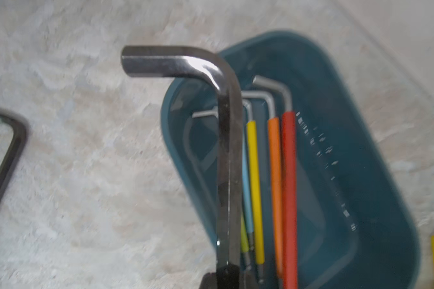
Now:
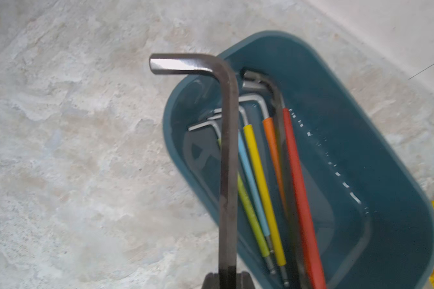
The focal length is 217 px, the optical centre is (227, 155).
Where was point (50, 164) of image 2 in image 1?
[60, 132]
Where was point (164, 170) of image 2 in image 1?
[163, 156]
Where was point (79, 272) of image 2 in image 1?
[72, 236]
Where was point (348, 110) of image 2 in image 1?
[354, 131]
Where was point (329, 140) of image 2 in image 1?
[331, 156]
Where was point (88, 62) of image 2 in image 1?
[107, 39]
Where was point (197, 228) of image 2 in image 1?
[187, 217]
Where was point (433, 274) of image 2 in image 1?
out of view
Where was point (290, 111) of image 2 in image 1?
[297, 116]
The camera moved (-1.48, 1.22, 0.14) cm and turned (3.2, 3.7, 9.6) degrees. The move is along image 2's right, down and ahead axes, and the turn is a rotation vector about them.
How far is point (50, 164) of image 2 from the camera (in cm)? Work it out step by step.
In image 1: (60, 132)
Lens distortion: small
Corrected for the turn = (60, 132) rotated by (-3.2, -3.7, -9.6) degrees = (36, 174)
Parallax in x = 36 − 50 = -14 px
Pixels from centre = 36 − 227 = -191 px
Depth = (focal length × move right − pixels from centre × move ahead) ÷ parallax = (217 × (-1.48) − (-191) × 0.14) ÷ (-14) = (-321.16 − (-26.74)) ÷ (-14) = -294.42 ÷ (-14) = 21.0 cm
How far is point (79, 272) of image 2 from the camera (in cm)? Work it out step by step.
In image 1: (72, 236)
Lens distortion: small, but non-square pixels can throw off triangulation
Estimated depth ≈ 19.3 cm
